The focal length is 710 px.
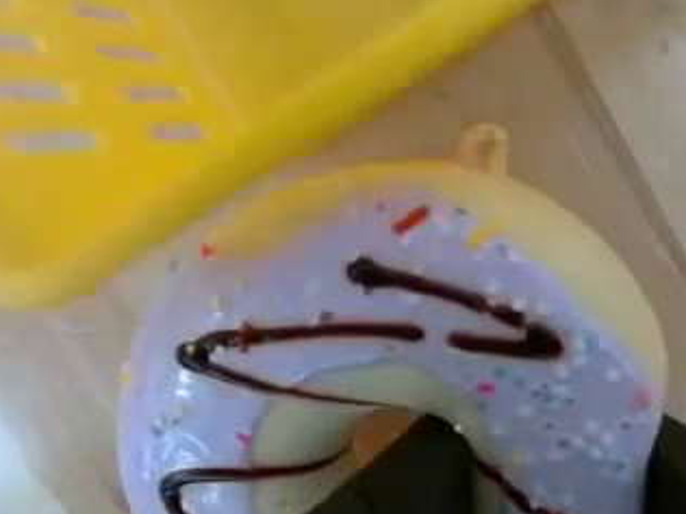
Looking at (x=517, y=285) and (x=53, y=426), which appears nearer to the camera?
(x=517, y=285)

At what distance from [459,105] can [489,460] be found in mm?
66

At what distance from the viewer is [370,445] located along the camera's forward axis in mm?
97

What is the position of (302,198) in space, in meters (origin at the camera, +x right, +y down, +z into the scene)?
(-0.004, -0.007, 0.090)

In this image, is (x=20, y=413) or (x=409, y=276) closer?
(x=409, y=276)

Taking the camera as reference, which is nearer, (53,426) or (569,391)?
(569,391)

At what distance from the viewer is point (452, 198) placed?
82 mm

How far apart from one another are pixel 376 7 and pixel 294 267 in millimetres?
60

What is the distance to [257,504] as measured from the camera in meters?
0.096

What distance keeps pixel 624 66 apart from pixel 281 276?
0.070 metres

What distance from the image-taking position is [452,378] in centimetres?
8.3

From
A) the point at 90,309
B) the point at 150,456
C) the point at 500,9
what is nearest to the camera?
the point at 500,9

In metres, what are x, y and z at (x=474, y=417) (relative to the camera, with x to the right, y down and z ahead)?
(0.016, 0.019, 0.083)

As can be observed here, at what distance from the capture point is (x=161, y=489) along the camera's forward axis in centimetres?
9.8

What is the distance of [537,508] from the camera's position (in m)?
0.082

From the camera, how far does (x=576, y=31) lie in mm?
117

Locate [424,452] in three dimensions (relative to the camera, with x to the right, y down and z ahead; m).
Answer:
(0.010, 0.023, 0.082)

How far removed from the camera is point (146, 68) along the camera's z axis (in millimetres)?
130

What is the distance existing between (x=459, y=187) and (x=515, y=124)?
44 mm

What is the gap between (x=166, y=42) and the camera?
136 millimetres

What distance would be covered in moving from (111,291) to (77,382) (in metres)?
0.021

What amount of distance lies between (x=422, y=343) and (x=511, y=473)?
20 mm

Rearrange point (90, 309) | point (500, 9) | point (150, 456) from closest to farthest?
point (500, 9), point (150, 456), point (90, 309)
